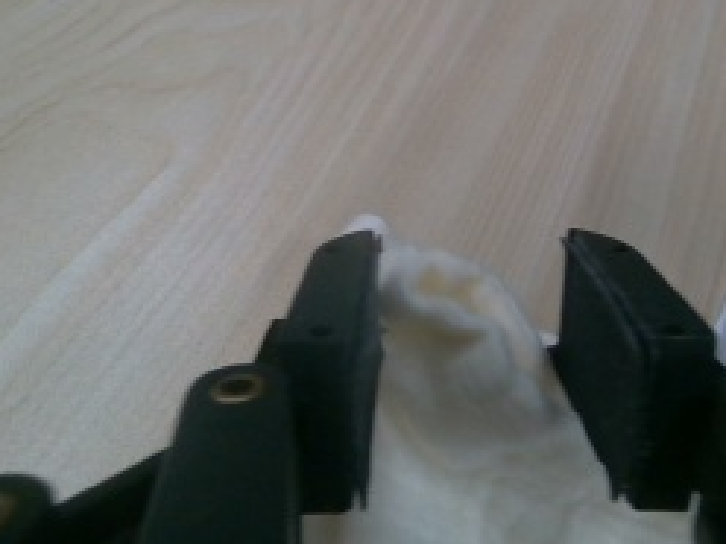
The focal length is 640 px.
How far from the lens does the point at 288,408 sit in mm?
69

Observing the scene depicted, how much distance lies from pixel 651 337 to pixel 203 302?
0.310ft

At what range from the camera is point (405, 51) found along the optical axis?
7.37 inches

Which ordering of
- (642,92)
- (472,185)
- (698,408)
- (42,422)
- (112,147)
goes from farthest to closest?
(642,92), (472,185), (112,147), (42,422), (698,408)

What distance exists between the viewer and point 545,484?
12.0 centimetres

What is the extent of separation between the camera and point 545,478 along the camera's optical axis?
0.397ft

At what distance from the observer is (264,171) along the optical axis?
15.6 centimetres

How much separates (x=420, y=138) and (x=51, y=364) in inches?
4.12

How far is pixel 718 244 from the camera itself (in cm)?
19.3

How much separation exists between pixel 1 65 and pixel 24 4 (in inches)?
0.78

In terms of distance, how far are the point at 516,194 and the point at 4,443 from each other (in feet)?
0.43

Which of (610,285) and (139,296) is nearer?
(610,285)

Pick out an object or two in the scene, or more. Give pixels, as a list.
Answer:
- cloth (455,317)

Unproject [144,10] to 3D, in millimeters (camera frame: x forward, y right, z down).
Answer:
(166, -56, -68)

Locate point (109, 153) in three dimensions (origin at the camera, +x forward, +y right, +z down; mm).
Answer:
(146, -57, -27)

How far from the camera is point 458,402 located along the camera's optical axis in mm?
120

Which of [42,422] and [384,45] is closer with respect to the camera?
[42,422]

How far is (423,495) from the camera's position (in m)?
0.12
